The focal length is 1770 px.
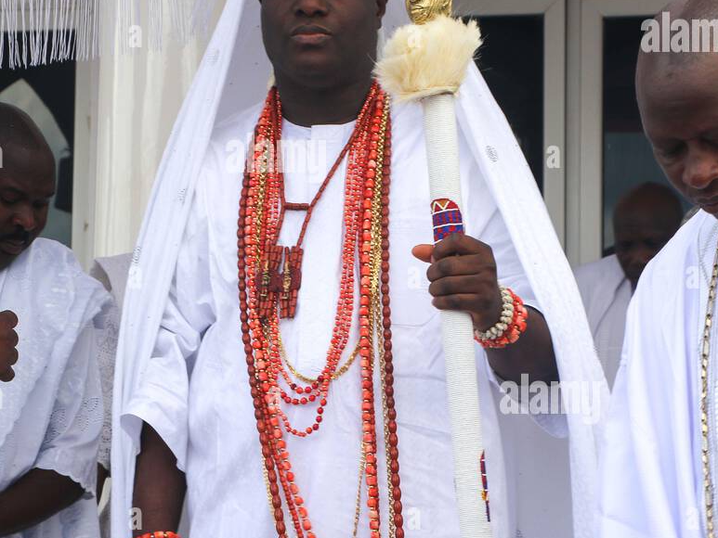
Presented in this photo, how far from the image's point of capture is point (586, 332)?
3818 mm

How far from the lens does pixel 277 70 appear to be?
13.5ft

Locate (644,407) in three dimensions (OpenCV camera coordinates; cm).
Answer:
(54, 26, 338)

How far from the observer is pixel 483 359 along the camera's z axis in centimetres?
385

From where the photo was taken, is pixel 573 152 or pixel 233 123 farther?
pixel 573 152

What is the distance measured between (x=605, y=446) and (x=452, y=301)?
16.0 inches

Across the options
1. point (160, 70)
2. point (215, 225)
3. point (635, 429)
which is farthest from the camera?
point (160, 70)

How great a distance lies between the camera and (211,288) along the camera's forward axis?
4017 millimetres

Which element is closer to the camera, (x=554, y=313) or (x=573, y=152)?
(x=554, y=313)

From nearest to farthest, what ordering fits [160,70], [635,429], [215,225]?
[635,429] < [215,225] < [160,70]

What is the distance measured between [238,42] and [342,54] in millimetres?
429

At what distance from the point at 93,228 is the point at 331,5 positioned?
250cm

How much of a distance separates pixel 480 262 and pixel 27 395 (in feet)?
4.92

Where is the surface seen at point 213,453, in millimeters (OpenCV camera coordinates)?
(-320, 404, 3879)

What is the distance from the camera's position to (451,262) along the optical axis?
342 centimetres

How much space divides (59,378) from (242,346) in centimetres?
81

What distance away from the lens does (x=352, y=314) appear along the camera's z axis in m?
3.87

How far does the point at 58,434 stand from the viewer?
4.49m

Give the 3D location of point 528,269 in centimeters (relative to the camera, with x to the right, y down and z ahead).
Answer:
(36, 0, 383)

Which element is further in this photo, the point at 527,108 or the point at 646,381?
the point at 527,108

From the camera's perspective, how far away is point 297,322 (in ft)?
12.8

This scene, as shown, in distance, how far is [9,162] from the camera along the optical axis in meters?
4.59

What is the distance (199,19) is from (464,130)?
1.31 metres
